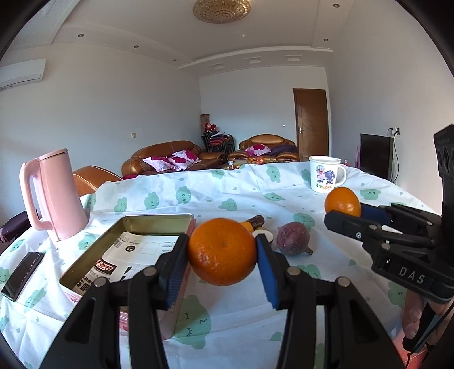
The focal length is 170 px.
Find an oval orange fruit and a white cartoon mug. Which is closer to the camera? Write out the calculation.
Oval orange fruit: pixel (221, 247), depth ≈ 9.9 cm
White cartoon mug: pixel (323, 167), depth ≈ 41.9 cm
Depths: 9.9 < 41.9
Closer: oval orange fruit
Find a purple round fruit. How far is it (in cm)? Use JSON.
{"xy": [292, 241], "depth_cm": 21.2}
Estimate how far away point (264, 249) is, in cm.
9.8
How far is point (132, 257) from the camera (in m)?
0.248
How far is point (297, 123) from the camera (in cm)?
389.3
